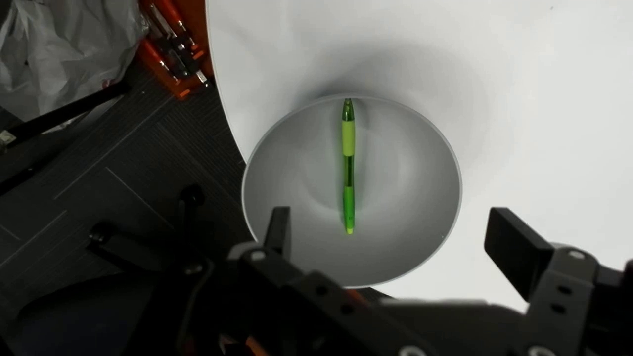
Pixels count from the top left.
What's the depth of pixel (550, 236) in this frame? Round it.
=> roughly 39 cm
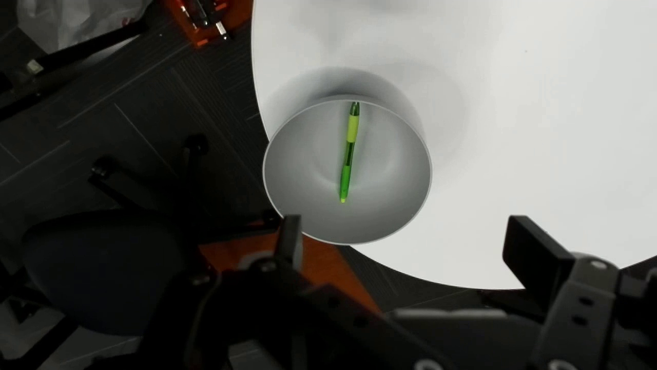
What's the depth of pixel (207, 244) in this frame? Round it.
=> roughly 156 cm
